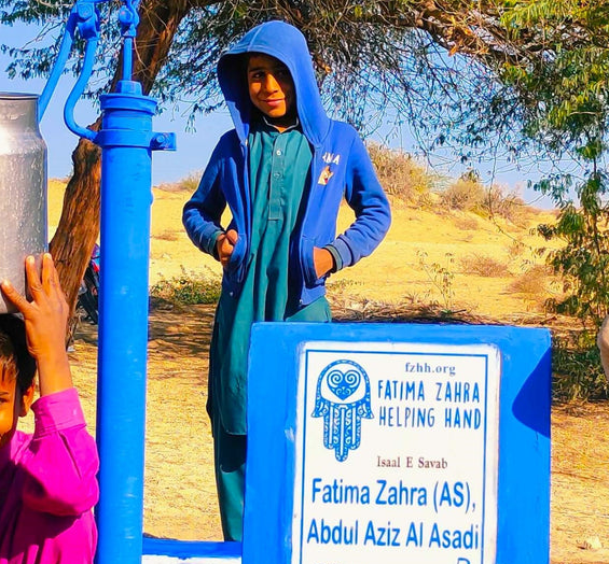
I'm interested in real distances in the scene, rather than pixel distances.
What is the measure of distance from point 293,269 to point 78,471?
1.59 metres

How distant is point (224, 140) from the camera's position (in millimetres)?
4689

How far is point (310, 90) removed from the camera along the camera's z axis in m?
4.54

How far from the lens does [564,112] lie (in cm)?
872

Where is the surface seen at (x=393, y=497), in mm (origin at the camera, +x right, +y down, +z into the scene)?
(233, 563, 3465)

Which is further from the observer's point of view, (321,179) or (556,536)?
(556,536)

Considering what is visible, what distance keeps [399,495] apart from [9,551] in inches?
39.0

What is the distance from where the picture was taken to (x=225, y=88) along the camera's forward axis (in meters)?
4.65

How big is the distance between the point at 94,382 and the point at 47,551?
7.38 m

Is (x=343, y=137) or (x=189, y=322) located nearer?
(x=343, y=137)

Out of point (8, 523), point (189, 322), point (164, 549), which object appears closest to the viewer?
point (8, 523)

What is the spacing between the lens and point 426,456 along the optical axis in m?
3.46

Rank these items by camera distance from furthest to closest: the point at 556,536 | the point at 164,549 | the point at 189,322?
the point at 189,322
the point at 556,536
the point at 164,549

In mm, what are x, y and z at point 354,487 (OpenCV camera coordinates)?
(129, 534, 3466)

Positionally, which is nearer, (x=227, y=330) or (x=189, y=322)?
(x=227, y=330)

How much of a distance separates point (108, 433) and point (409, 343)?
2.64 feet

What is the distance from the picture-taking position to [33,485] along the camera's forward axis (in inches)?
120

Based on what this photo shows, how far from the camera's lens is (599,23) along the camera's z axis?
29.2ft

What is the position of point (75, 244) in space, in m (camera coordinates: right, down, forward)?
(-1.76, -0.28, 10.39)

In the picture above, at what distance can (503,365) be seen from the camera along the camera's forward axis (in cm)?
347

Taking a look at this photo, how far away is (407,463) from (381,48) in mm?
7420

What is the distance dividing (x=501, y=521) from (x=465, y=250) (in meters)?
22.9

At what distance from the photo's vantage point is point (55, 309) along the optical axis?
125 inches
